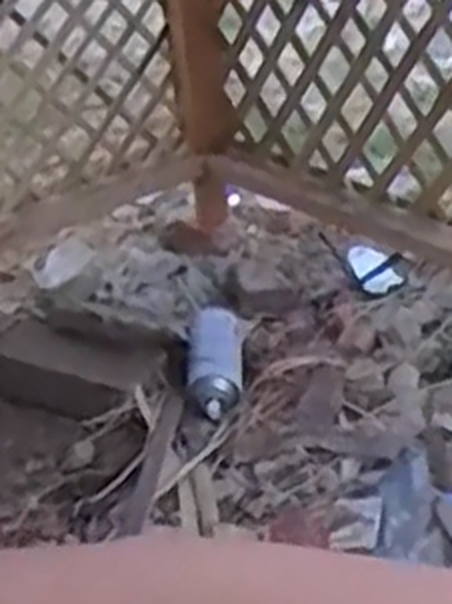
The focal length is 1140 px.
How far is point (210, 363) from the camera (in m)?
1.361
